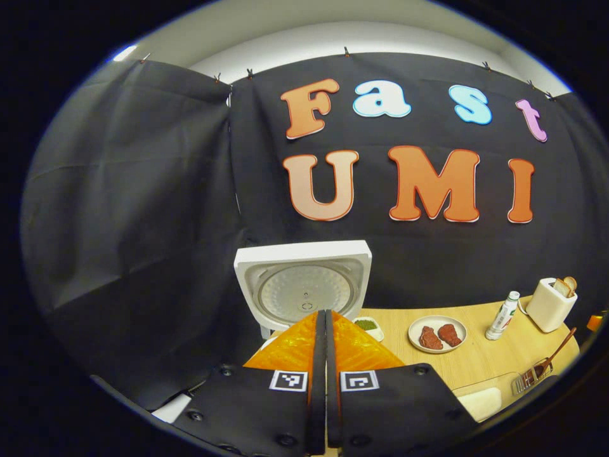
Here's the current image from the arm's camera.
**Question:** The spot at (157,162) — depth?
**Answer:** roughly 56.3 centimeters

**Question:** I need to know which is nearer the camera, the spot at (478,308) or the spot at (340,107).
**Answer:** the spot at (478,308)

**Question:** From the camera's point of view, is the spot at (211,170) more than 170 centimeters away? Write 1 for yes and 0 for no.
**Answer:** 0

